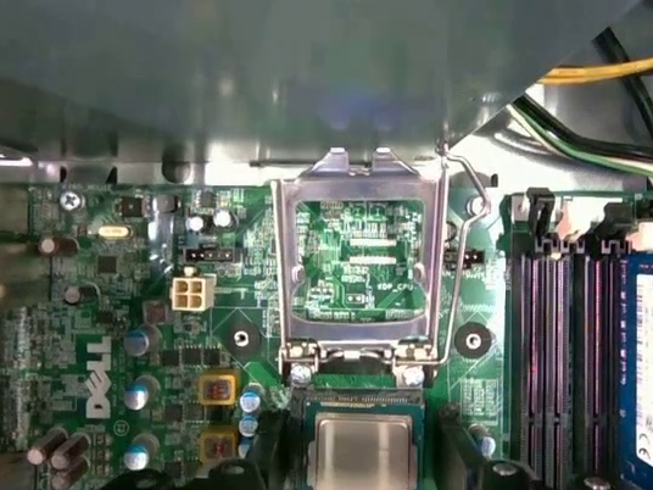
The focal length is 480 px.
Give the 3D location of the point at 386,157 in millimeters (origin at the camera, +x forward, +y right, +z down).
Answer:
(129, 16, -23)

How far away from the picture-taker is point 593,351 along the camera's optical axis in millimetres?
151

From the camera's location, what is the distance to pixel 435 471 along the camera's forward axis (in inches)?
5.79

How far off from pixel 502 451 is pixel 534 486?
5.9cm

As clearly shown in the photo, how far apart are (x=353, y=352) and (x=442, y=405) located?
0.034 metres

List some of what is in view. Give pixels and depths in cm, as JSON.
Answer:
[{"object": "socket bracket", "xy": [361, 265], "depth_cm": 15.7}, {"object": "green motherboard", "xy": [124, 308], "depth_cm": 15.7}, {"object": "cpu", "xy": [363, 466], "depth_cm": 14.9}]

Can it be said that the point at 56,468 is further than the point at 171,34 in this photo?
Yes

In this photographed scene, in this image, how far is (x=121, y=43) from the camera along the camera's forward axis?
0.069m

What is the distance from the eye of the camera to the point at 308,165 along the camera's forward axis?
0.162 meters

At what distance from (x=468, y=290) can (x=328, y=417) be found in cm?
6.0

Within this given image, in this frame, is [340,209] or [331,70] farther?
[340,209]

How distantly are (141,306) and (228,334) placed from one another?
30mm

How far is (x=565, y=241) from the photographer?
0.144 meters

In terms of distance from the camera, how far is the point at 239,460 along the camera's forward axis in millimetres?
113

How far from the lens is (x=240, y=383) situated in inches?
6.10

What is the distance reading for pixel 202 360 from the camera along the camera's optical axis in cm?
15.7

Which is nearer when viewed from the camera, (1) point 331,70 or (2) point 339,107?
(1) point 331,70

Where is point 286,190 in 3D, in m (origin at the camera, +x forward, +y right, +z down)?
(0.133, -0.011, -0.015)
